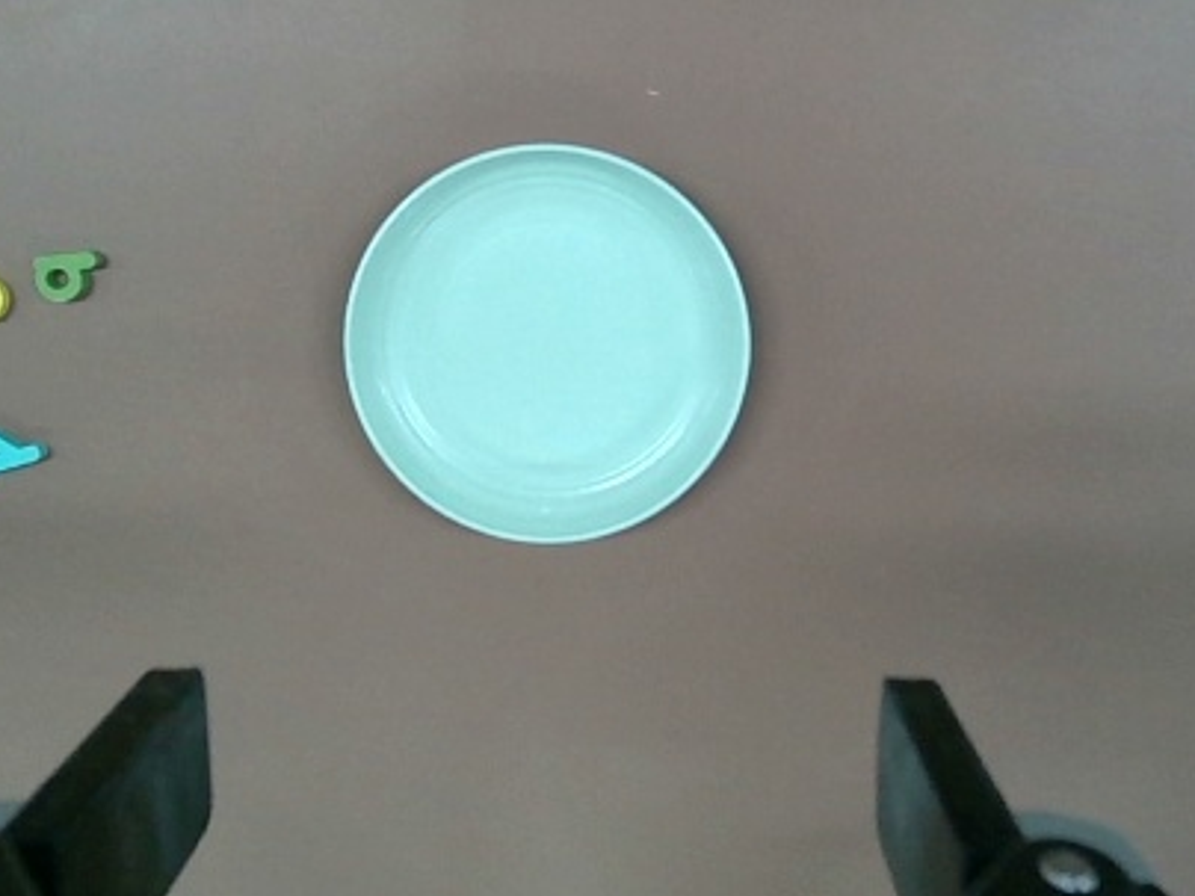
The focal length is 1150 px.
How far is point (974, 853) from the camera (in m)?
0.113
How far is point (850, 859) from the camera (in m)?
0.619
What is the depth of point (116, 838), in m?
0.123
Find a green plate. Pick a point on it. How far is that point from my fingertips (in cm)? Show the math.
Where the fingertips would meet: pixel (553, 702), depth ≈ 16.4 cm
Green plate: pixel (545, 341), depth ≈ 58.0 cm
Ahead = object depth - fingertip depth = 58.0 - 16.4 = 41.6 cm
Right of the fingertips ≈ -3.1 cm
Down from the fingertips ≈ -3.2 cm
Distance = √(ahead² + right² + down²) = √(41.6² + (-3.1)² + (-3.2)²) = 41.8 cm
